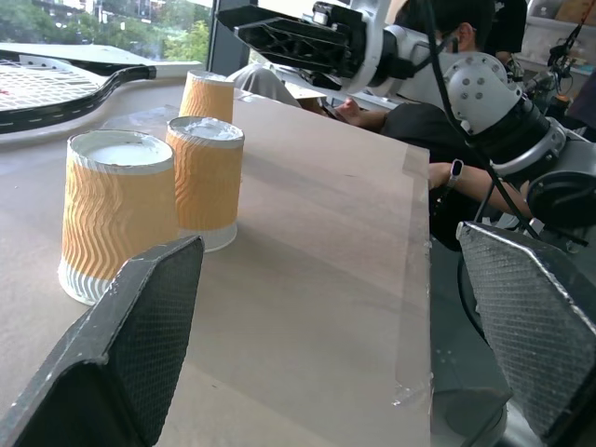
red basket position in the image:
No red basket visible.
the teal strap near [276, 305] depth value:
Not in frame.
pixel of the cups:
[116, 209]
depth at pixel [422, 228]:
41 centimetres.
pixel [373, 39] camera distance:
29 centimetres.
